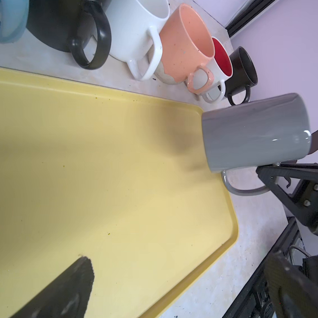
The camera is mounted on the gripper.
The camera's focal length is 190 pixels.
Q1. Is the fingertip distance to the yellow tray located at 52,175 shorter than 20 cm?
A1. yes

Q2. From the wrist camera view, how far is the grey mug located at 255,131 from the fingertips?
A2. About 170 mm from the grey mug located at 255,131.

